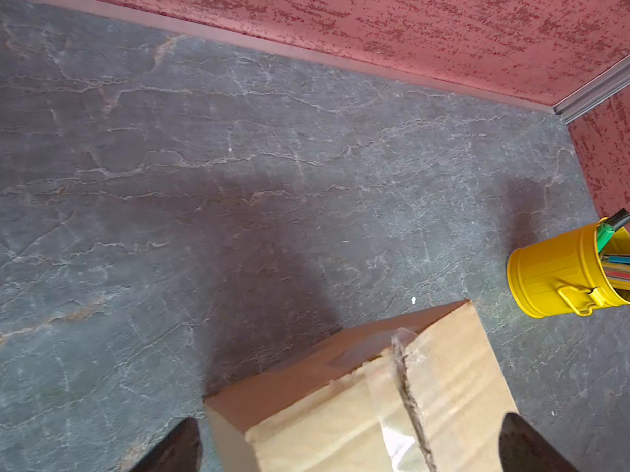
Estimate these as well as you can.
What lateral offset do the fingertips have to make up to be aligned with the pencil cup @ (555, 274)? It comes to 24.3 cm to the right.
Is the separation between the box @ (355, 437) and the tool tip below 10 cm? Return a boolean. True
